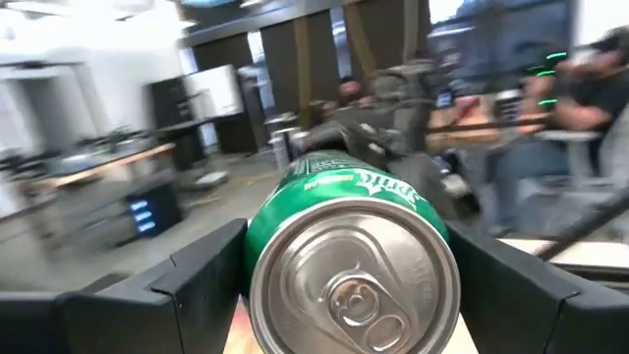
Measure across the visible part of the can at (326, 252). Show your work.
Real size ≈ 5.4 cm
Endpoints: (245, 252), (449, 252)
Size in pixels = 449 - 245 = 204 px
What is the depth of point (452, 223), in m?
0.102
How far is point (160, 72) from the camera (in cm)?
441.7
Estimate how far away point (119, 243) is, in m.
3.042
